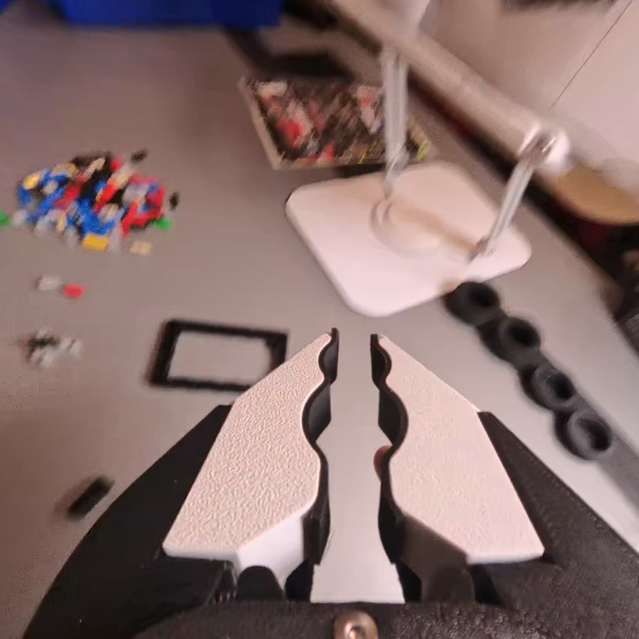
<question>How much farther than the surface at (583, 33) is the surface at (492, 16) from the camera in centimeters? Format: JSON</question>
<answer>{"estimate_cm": 3.0}</answer>
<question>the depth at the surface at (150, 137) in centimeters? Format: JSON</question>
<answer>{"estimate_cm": 43.4}</answer>
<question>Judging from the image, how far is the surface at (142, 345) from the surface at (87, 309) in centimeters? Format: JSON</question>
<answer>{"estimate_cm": 5.1}</answer>
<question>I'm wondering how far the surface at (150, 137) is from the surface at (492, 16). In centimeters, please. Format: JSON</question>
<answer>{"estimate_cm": 33.9}</answer>
